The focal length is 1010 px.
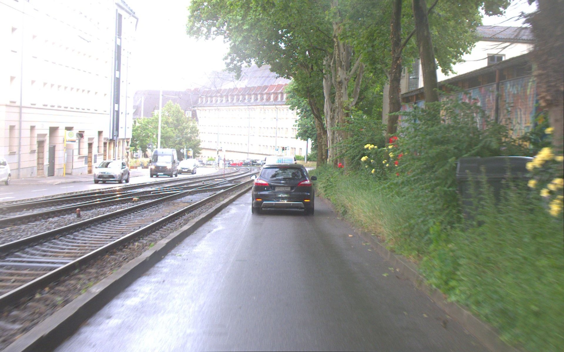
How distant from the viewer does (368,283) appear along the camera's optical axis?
1362cm

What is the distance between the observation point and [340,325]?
10.5 meters

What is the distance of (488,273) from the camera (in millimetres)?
10493

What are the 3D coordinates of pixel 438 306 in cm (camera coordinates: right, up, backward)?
(173, -146, -1100)

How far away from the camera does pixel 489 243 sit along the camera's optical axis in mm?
11197

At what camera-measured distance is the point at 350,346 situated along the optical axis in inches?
368

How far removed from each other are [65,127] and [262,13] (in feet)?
76.4

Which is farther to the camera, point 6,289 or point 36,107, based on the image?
point 36,107

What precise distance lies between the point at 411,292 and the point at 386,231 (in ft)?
18.0

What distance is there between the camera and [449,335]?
9.90 metres

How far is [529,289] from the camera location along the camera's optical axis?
890 cm

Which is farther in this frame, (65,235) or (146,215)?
(146,215)

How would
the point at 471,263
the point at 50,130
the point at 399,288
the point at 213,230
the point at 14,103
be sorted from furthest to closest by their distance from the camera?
the point at 50,130 > the point at 14,103 > the point at 213,230 > the point at 399,288 > the point at 471,263

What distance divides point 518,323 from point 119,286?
6337mm

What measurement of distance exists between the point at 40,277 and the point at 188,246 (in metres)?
4.36

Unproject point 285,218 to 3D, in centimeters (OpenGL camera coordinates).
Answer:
(14, -122, -2649)

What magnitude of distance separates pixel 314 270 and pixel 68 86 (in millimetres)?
60111

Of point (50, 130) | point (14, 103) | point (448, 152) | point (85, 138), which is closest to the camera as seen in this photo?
point (448, 152)

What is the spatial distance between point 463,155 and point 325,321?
17.6 feet

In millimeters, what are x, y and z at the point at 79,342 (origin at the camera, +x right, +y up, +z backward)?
(-1780, -1496, -8920)

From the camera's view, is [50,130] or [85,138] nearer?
[50,130]

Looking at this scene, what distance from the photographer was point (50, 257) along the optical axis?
56.0 ft

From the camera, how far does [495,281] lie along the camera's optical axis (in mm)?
10182
